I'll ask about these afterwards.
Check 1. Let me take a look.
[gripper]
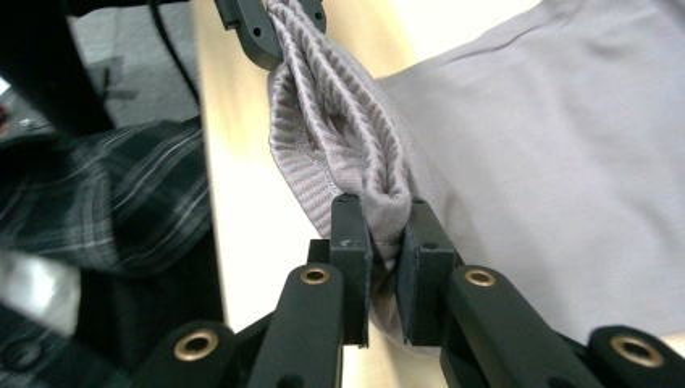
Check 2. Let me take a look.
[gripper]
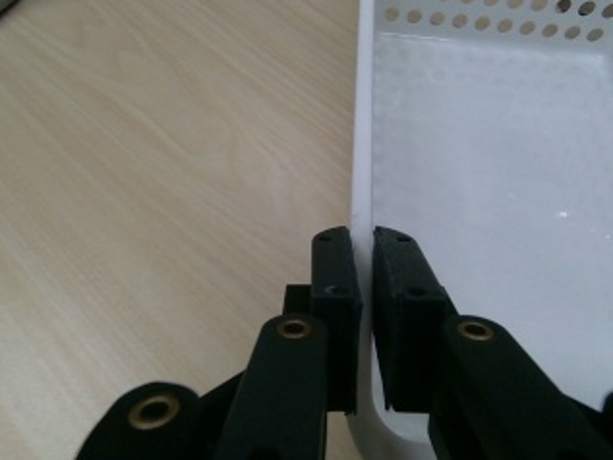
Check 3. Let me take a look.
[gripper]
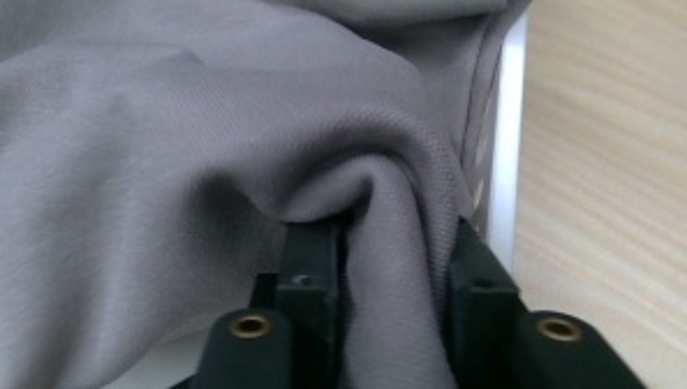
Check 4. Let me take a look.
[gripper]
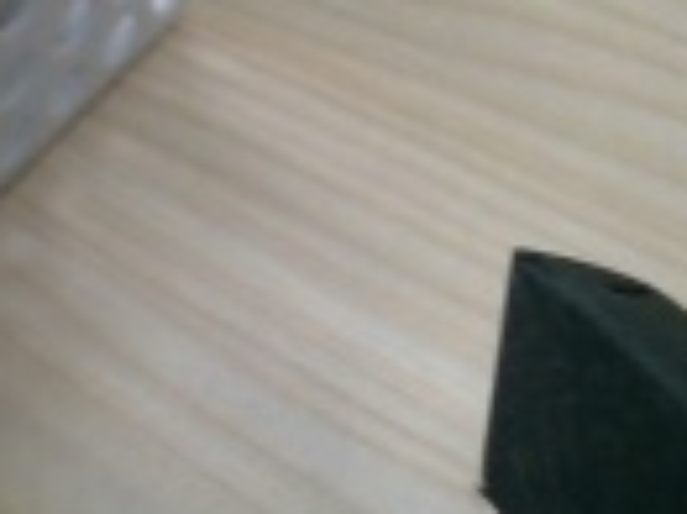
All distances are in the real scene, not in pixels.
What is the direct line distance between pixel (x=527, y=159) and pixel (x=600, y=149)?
0.014 metres.
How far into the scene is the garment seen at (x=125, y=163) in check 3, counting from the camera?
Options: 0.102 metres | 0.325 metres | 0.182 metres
0.102 metres
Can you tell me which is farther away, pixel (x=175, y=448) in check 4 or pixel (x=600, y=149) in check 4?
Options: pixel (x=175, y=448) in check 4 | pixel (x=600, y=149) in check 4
pixel (x=600, y=149) in check 4
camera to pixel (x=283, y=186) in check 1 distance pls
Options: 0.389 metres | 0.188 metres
0.188 metres
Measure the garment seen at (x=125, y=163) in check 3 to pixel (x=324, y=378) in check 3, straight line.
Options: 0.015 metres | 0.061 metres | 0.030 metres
0.061 metres
